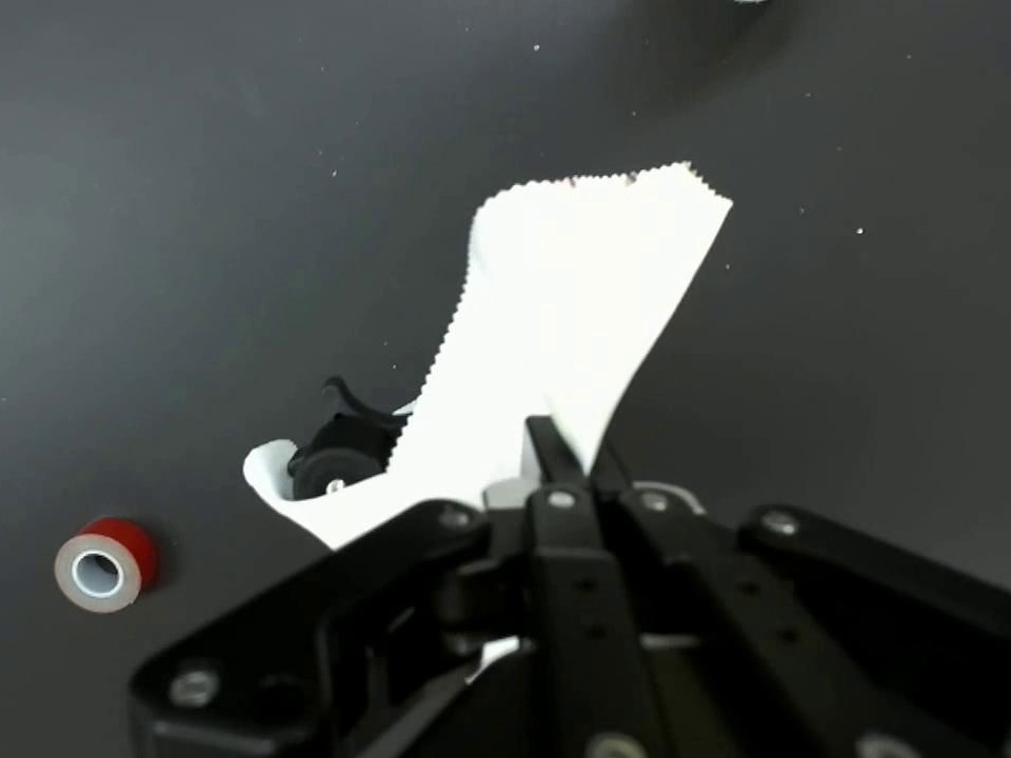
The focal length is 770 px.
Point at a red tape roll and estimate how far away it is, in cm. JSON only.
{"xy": [106, 561], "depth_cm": 47.9}
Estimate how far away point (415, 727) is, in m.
0.111
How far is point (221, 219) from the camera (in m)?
0.422
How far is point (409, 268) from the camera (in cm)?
42.4
